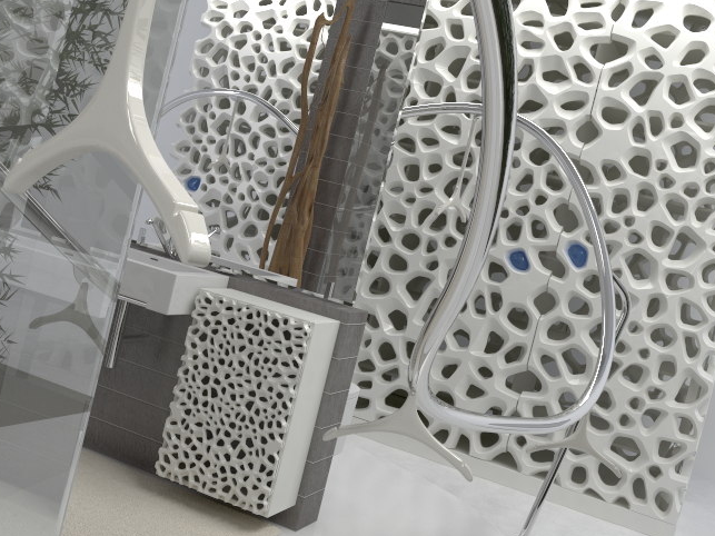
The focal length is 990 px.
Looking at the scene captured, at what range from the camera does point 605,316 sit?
169 inches

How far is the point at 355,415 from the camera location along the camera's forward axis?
619 cm

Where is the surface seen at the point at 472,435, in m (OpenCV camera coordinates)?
(0.68, 0.99, 5.92)

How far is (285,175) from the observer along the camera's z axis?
392cm

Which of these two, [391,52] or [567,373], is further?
[567,373]

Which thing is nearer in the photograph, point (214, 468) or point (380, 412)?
point (214, 468)

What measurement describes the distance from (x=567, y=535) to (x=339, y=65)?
9.11 feet

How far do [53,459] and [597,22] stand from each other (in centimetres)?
469

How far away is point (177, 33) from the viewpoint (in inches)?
87.3

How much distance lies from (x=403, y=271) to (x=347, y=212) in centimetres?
235

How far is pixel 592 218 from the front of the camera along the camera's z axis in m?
4.64

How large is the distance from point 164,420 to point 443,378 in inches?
96.6

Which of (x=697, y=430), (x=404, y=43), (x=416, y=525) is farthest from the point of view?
(x=697, y=430)

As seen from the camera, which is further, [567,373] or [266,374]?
[567,373]

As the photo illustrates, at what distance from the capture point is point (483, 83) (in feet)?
5.31

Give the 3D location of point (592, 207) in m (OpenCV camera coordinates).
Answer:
(1.11, -0.29, 4.68)

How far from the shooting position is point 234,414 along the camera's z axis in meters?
3.54

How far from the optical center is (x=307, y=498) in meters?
3.75

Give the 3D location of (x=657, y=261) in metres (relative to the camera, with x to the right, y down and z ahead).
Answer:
(1.68, -0.04, 5.56)

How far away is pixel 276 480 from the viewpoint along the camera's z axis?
3.50 meters

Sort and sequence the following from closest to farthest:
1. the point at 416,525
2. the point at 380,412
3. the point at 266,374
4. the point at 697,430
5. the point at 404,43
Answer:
1. the point at 266,374
2. the point at 404,43
3. the point at 416,525
4. the point at 697,430
5. the point at 380,412

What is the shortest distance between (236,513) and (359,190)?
1302 mm

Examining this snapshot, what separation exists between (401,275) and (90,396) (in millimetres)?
3937
